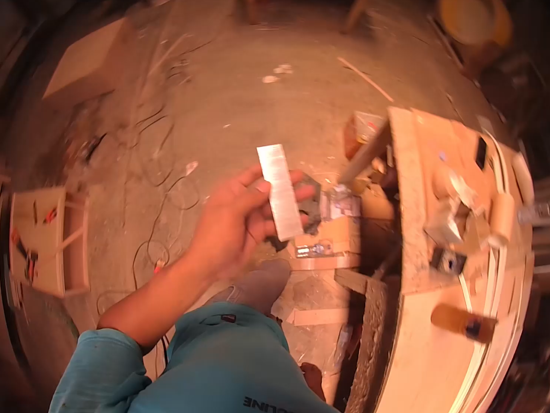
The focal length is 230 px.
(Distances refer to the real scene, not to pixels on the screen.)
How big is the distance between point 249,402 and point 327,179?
1342 millimetres

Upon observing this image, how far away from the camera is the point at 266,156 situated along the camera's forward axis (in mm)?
274

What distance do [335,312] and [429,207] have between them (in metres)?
0.953

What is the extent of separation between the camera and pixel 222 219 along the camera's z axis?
0.220m

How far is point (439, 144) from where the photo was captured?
638 mm

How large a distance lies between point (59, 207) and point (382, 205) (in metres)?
2.040

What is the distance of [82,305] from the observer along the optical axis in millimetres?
1071

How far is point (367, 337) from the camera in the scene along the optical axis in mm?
796

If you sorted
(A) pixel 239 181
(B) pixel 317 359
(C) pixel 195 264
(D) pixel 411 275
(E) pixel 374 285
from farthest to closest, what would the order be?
1. (B) pixel 317 359
2. (E) pixel 374 285
3. (D) pixel 411 275
4. (A) pixel 239 181
5. (C) pixel 195 264

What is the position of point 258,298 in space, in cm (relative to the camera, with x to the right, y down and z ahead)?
(-4.4, 26.5, 62.3)

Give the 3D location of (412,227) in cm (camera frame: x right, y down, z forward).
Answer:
(43.4, 6.5, 62.6)

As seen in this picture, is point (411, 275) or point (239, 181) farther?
point (411, 275)

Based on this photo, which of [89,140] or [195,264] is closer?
[195,264]

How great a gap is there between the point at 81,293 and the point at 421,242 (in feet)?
6.328

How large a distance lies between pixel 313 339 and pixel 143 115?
6.311ft

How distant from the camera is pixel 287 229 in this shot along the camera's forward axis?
0.844 ft

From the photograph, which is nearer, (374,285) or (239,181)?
(239,181)

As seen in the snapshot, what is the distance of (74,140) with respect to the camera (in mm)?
1227

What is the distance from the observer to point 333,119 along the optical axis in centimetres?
151.9

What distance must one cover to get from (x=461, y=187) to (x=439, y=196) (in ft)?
0.381

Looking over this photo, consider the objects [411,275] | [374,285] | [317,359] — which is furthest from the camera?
[317,359]

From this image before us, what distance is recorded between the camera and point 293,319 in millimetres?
1276

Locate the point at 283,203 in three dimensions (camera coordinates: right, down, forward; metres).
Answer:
(0.010, -0.004, 0.262)
